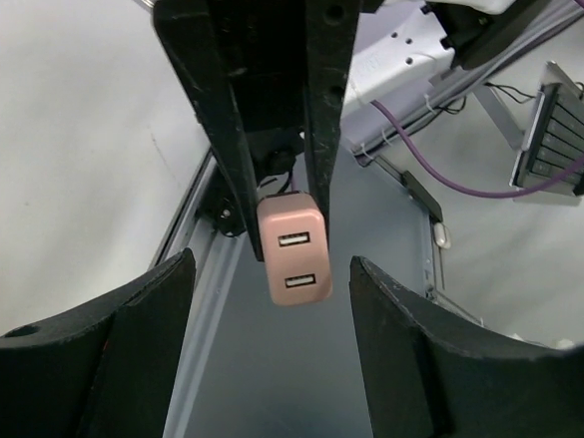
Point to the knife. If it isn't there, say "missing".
missing
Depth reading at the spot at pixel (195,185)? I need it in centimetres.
Roughly 53.6 centimeters.
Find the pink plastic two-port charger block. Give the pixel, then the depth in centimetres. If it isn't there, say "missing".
(293,258), 15.5 centimeters
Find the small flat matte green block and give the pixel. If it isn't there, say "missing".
missing
